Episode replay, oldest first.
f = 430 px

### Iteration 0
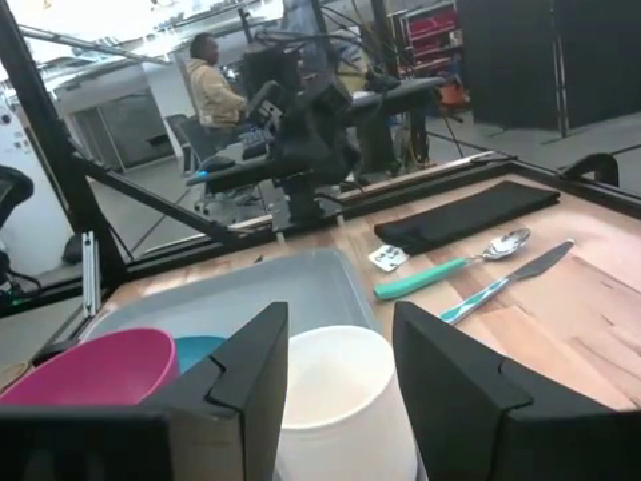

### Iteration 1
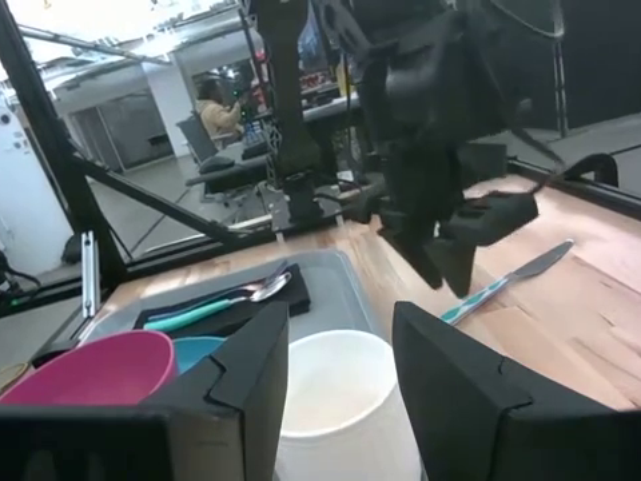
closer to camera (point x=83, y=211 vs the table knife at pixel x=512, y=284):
the table knife at pixel x=512, y=284
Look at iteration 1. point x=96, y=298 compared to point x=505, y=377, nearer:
point x=505, y=377
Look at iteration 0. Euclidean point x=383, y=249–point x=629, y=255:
276 mm
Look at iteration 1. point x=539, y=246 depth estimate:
510 mm
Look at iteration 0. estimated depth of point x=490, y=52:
4288 mm
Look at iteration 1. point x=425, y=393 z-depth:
85 mm
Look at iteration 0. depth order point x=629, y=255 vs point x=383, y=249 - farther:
point x=383, y=249
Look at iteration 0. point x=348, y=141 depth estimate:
602 mm
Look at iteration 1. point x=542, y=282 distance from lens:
442 mm
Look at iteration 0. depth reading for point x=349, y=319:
467 mm
